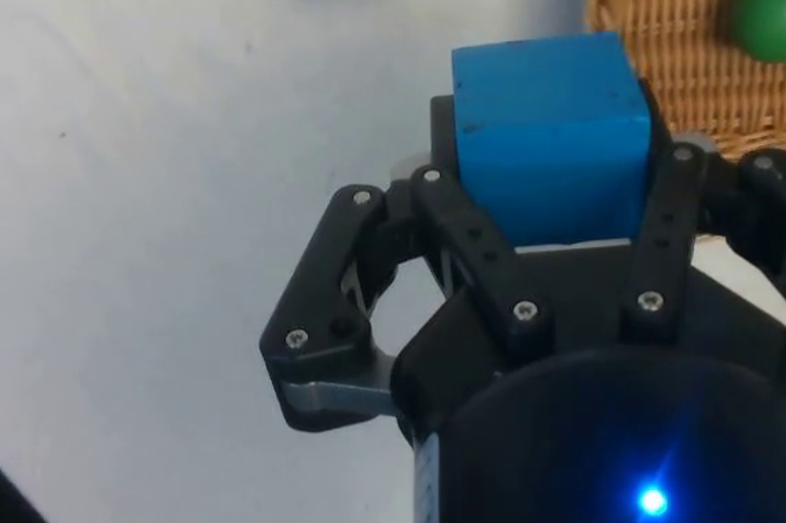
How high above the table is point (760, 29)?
55 millimetres
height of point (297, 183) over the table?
0 millimetres
